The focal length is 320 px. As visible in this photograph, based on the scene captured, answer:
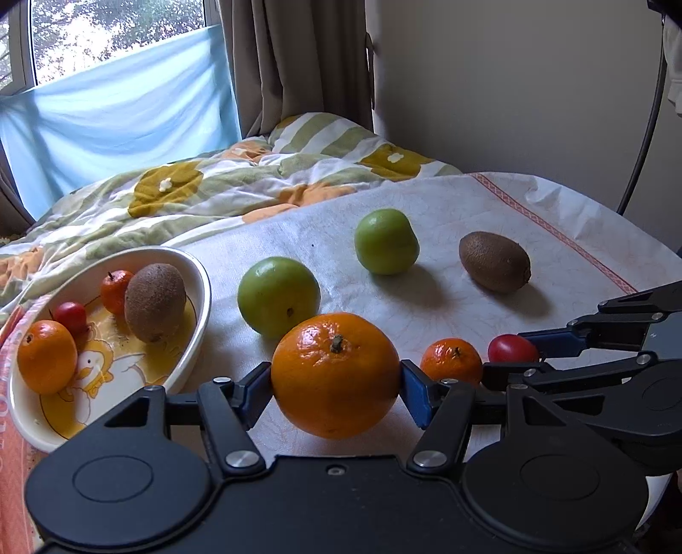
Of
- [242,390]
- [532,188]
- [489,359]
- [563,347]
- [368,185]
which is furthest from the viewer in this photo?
[368,185]

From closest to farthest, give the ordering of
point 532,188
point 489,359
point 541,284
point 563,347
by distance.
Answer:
point 563,347
point 489,359
point 541,284
point 532,188

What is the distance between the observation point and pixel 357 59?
111.9 cm

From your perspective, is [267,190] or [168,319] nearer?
[168,319]

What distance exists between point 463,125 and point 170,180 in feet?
3.149

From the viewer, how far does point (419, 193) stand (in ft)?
1.221

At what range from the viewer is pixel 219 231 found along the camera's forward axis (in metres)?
0.633

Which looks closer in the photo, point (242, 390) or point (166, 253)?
point (242, 390)

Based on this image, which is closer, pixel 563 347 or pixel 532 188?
pixel 563 347

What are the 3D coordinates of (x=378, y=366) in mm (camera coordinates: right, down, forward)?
(17, 29, 125)

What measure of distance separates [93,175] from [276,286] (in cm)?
148.7

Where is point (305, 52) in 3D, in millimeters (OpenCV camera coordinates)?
(-118, -960, 977)

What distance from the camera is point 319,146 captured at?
1006 mm

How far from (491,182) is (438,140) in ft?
2.679

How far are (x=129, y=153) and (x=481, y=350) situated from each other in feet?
5.034

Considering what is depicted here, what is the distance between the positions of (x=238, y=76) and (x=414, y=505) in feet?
4.474

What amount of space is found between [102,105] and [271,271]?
4.789 ft

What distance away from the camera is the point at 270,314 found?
0.190 meters

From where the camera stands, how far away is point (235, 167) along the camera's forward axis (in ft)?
2.614

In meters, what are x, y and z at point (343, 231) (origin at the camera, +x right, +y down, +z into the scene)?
(0.007, -0.064, 0.313)

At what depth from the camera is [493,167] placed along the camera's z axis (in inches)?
34.63

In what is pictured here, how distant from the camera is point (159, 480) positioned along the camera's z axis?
49 millimetres

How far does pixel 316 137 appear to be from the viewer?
3.324 feet
